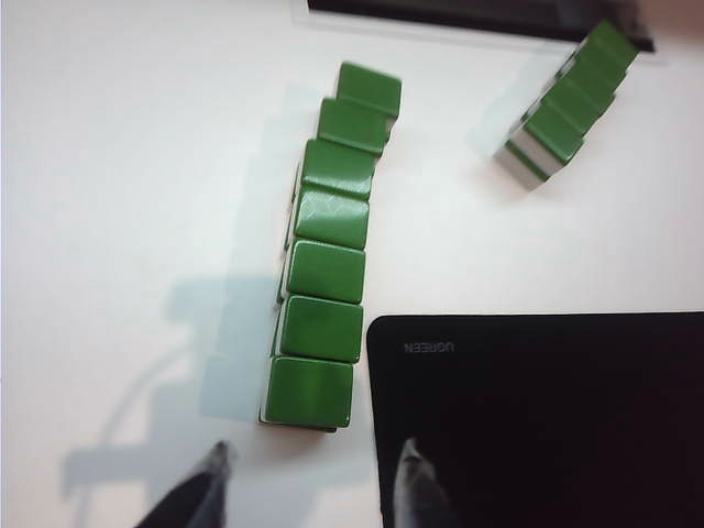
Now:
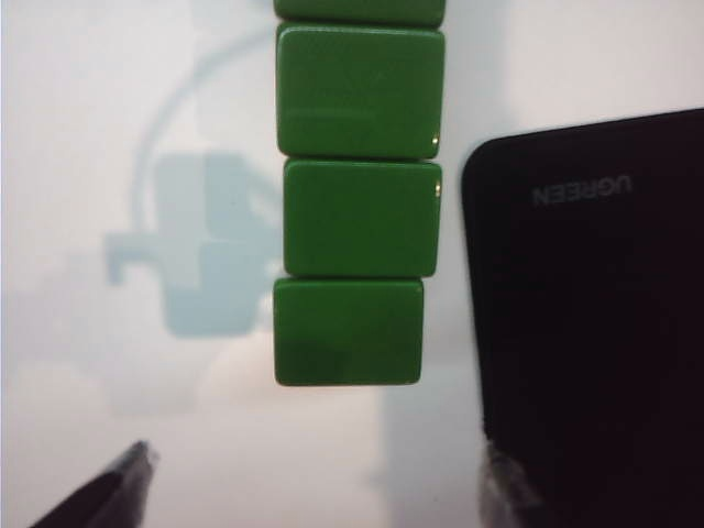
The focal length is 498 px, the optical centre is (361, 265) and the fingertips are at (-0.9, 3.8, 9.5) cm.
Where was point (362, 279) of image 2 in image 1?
[320, 360]
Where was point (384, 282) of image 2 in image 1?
[332, 362]
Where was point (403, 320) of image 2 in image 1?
[340, 385]
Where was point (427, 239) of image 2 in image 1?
[355, 341]
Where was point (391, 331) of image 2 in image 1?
[333, 391]
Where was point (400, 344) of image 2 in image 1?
[338, 400]
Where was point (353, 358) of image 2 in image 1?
[311, 405]
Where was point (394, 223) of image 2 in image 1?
[339, 331]
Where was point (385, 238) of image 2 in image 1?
[334, 338]
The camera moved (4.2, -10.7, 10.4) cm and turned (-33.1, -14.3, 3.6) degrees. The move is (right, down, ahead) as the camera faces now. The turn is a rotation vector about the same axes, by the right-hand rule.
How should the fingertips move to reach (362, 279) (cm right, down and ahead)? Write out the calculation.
Same point in image 1: (320, 360)
Lens distortion: small
Without the rotation = (320, 360) rotated by (33.1, 14.3, -3.6) degrees = (447, 57)
Shift in y = 57 - 279 = -222 px
Pixels from centre = 57 - 265 = -208 px
Depth = (focal length * move down - pixels from centre * move ahead) / shift = (498 * (-10.7) - (-208) * 10.4) / (-222) = (-5328.6 - (-2163.2)) / (-222) = -3165.4 / (-222) = 14.3 cm
Right of the camera = (x - centre x) * depth / focal length = (362 - 361) * 14.3 / 498 = 0.0 cm
Down from the camera = (y - centre y) * depth / focal length = (279 - 265) * 14.3 / 498 = 0.4 cm
Offset = (right, down, depth) - fingertips = (0.0, 0.4, 14.3) - (-0.9, 3.8, 9.5) = (0.9, -3.4, 4.8) cm
Would the fingertips close on that exact spot? no
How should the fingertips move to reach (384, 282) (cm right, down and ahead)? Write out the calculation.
Same point in image 1: (332, 362)
Lens distortion: small
Without the rotation = (332, 362) rotated by (33.1, 14.3, -3.6) degrees = (460, 58)
Shift in y = 58 - 282 = -224 px
Pixels from centre = 58 - 265 = -207 px
Depth = (focal length * move down - pixels from centre * move ahead) / shift = (498 * (-10.7) - (-207) * 10.4) / (-224) = (-5328.6 - (-2152.8)) / (-224) = -3175.8 / (-224) = 14.2 cm
Right of the camera = (x - centre x) * depth / focal length = (384 - 361) * 14.2 / 498 = 0.7 cm
Down from the camera = (y - centre y) * depth / focal length = (282 - 265) * 14.2 / 498 = 0.5 cm
Offset = (right, down, depth) - fingertips = (0.7, 0.5, 14.2) - (-0.9, 3.8, 9.5) = (1.6, -3.3, 4.7) cm
Would the fingertips close on that exact spot? no
